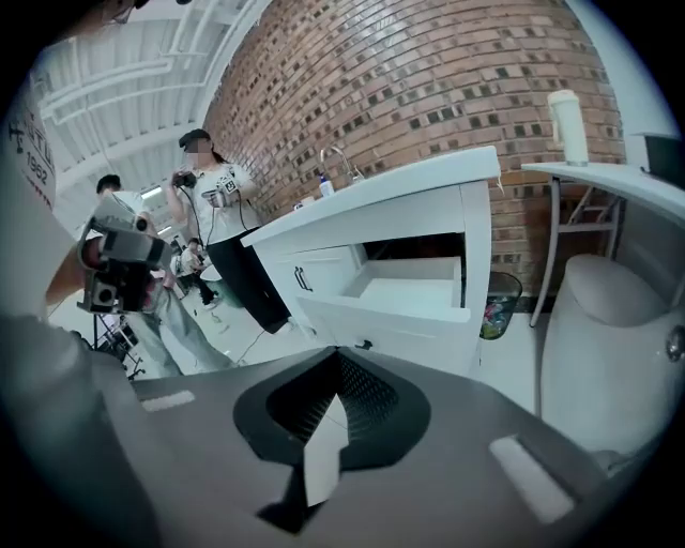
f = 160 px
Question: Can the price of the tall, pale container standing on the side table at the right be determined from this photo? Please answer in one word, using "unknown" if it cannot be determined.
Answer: Unknown

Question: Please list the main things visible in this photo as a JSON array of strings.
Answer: ["brick wall", "white cabinet", "drawer", "faucet", "bottle", "people", "pale tall container with a handle", "side table", "waste basket", "rounded white object", "gripper", "ceiling pipes"]

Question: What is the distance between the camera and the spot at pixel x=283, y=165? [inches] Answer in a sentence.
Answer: The z-distance from the camera to the spot at pixel x=283, y=165 is 42.3 inches.

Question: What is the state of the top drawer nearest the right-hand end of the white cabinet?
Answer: Pulled open

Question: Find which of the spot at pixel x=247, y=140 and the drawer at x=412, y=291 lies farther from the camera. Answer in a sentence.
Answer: Given the spot at pixel x=247, y=140 and the drawer at x=412, y=291, the farther one from the lens is the spot at pixel x=247, y=140.

